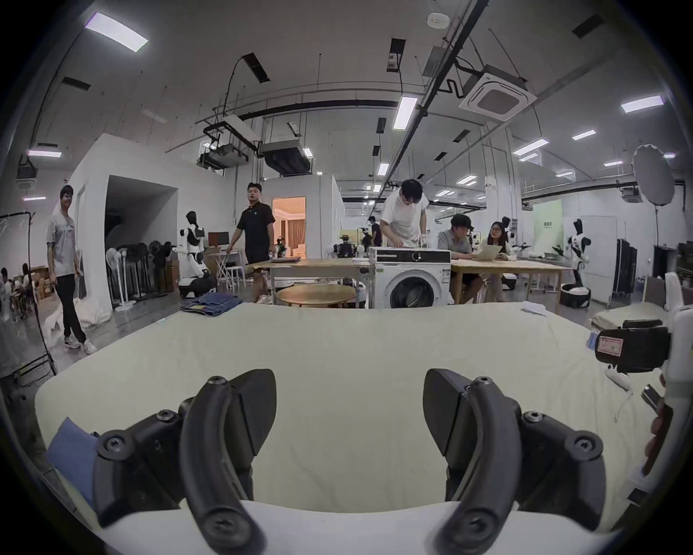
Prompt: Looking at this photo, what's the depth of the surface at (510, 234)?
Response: approx. 10.8 feet

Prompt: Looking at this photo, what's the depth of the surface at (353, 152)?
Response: approx. 25.0 feet

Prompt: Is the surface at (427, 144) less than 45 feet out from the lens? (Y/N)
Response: Y

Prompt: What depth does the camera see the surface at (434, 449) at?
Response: approx. 0.8 feet

